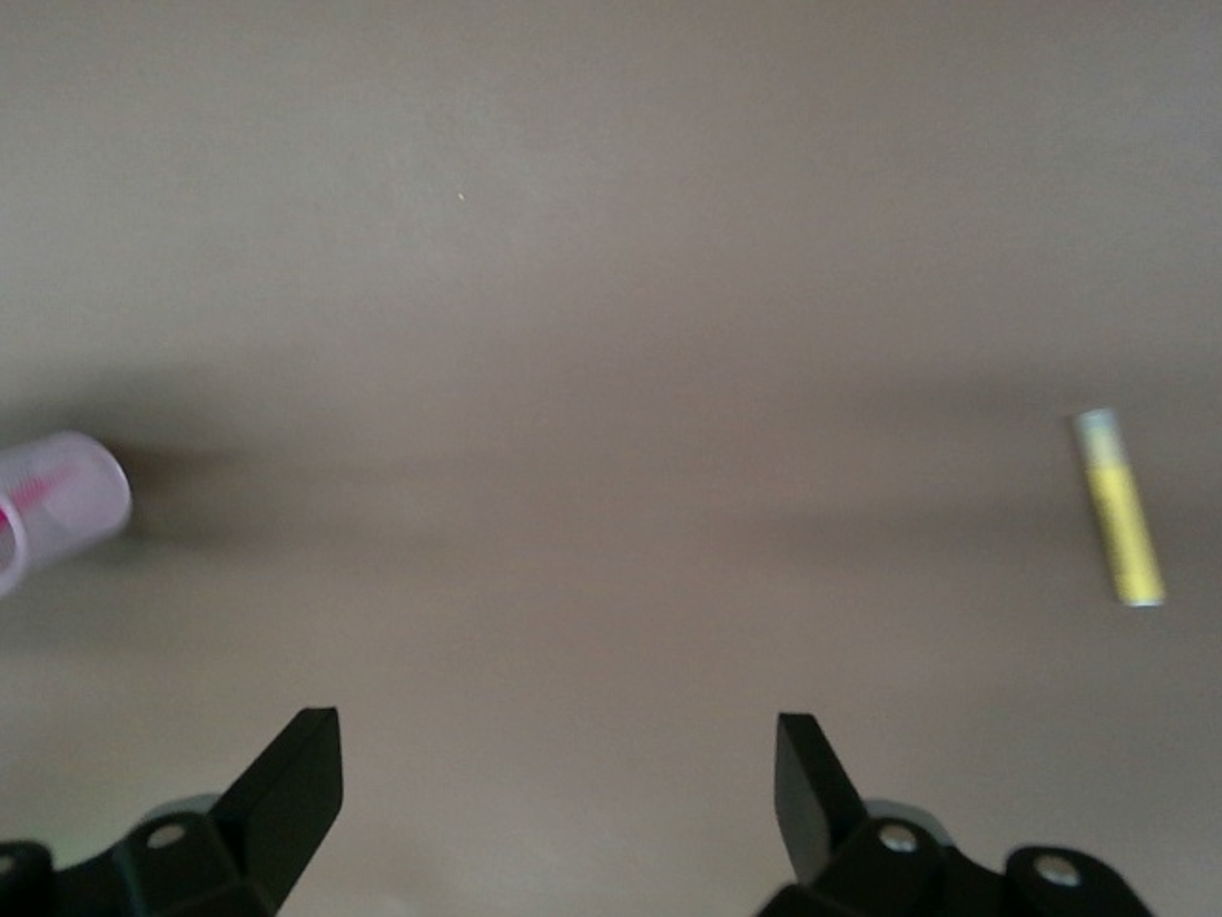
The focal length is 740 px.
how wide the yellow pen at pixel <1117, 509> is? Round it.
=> 3 cm.
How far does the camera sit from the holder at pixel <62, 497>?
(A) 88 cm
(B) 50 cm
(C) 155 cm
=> B
